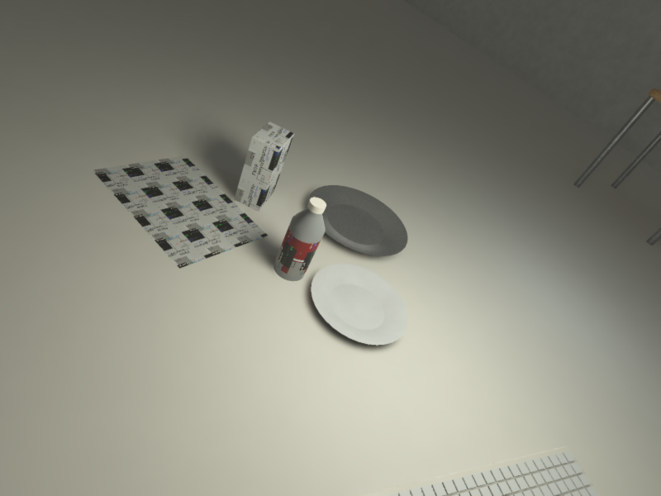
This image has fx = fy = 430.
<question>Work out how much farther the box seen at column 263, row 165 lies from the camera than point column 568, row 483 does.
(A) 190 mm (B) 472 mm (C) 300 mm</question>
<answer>(A) 190 mm</answer>
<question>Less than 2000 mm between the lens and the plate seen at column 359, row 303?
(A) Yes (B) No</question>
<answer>(A) Yes</answer>
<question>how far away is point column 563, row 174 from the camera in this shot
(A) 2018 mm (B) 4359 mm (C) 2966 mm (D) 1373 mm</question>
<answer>(A) 2018 mm</answer>
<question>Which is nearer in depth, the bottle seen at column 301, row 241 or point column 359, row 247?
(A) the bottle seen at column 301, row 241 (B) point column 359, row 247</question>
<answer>(A) the bottle seen at column 301, row 241</answer>
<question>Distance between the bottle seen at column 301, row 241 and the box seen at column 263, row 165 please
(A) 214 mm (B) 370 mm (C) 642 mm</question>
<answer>(A) 214 mm</answer>
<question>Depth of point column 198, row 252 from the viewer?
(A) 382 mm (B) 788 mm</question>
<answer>(B) 788 mm</answer>
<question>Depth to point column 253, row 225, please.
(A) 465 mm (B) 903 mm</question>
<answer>(B) 903 mm</answer>
